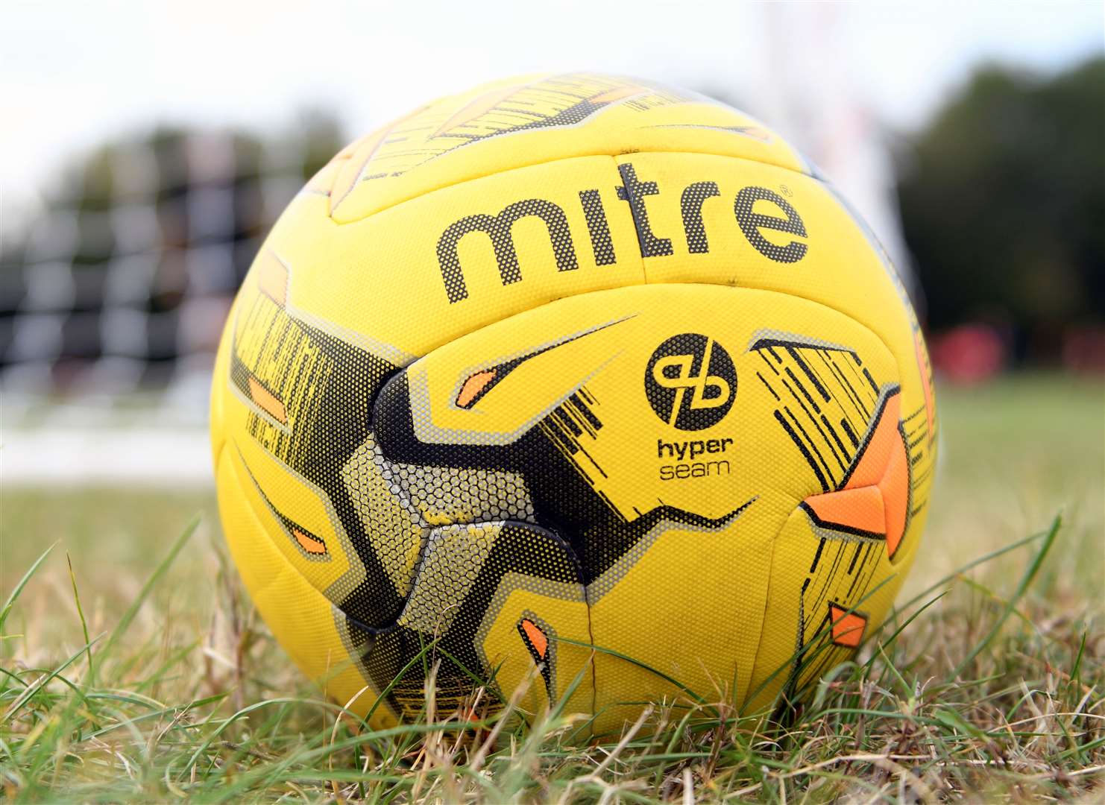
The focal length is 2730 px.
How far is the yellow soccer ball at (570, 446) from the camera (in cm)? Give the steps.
Opposite edges: (210, 405), (934, 405)
True span ≈ 17.9 cm
Apparent span = 934 − 210 = 724 px
Distance from the camera = focal length × true span / apparent span = 2730 × 17.9 / 724 = 67.5 cm
